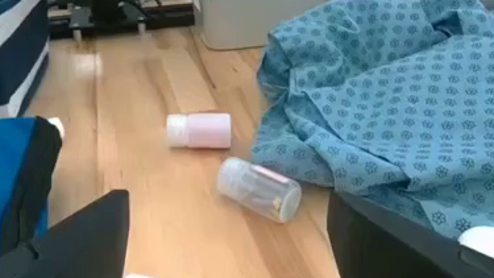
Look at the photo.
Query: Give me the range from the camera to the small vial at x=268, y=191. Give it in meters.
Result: 0.318
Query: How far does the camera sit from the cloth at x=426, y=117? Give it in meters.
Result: 0.366
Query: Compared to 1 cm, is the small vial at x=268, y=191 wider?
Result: yes
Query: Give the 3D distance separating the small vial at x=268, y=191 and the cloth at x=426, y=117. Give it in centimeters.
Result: 16.3
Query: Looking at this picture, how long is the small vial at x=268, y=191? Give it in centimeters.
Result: 6.7
